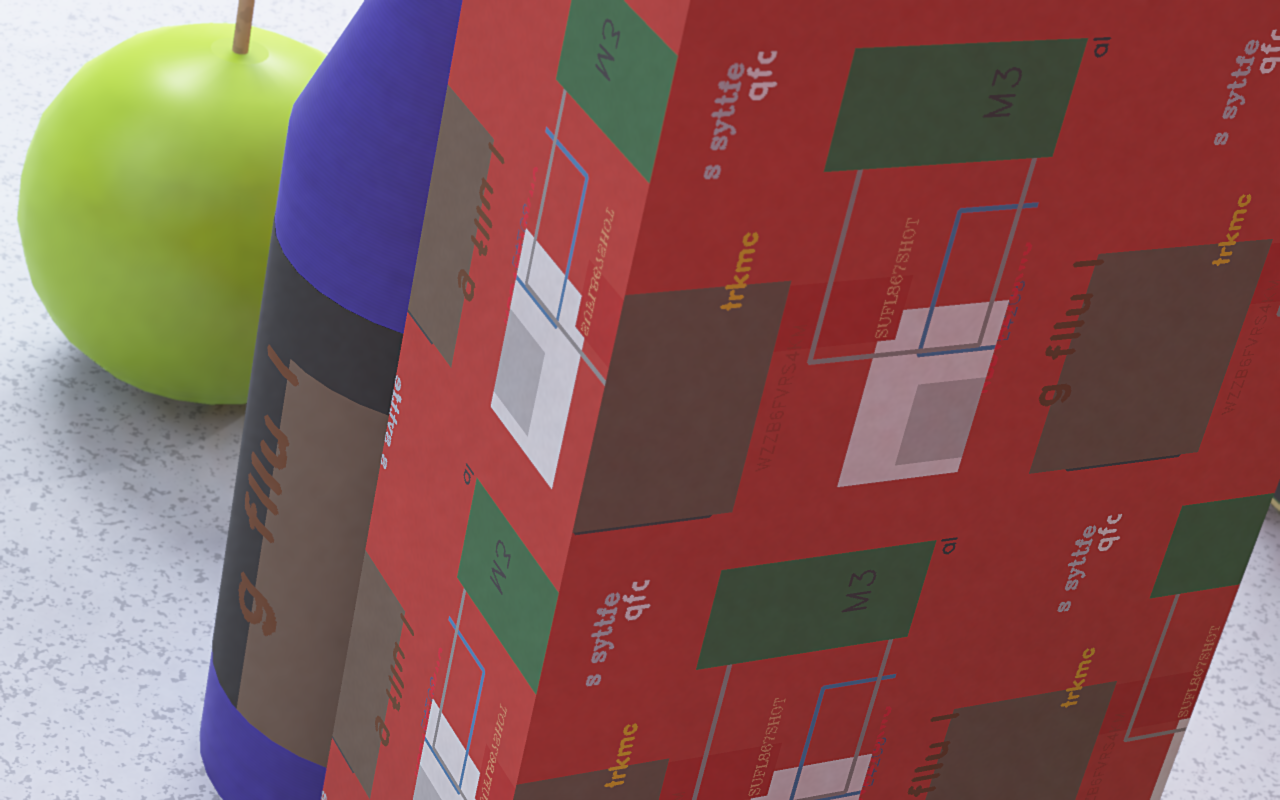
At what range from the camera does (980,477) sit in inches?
12.19

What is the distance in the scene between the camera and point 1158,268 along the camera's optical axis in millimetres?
304

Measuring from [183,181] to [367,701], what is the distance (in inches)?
4.26

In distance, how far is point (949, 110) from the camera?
278 mm

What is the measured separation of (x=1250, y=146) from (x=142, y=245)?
0.18 meters

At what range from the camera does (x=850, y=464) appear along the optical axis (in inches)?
11.79

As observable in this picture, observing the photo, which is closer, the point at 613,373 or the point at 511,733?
the point at 613,373

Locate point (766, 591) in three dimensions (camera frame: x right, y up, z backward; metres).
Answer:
(0.013, -0.020, -0.304)

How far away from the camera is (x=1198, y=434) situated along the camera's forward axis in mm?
322

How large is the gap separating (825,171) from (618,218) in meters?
0.02

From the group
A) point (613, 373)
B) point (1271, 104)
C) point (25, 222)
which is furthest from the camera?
point (25, 222)

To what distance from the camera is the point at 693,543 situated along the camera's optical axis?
295mm

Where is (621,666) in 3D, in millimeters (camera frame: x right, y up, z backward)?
(-2, -27, -301)

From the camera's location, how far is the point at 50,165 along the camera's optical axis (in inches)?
16.76

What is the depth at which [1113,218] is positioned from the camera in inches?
11.68

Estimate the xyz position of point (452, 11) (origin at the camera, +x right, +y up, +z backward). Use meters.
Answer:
(-0.020, 0.042, -0.319)

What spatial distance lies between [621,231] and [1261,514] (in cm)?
10.0

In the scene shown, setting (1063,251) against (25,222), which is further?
(25,222)

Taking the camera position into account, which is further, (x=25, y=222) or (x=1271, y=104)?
(x=25, y=222)

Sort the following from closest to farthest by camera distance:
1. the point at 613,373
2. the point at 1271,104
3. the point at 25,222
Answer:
the point at 613,373, the point at 1271,104, the point at 25,222

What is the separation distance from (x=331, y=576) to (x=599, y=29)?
99mm

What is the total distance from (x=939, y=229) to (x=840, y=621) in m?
0.05

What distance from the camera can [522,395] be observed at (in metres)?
0.29
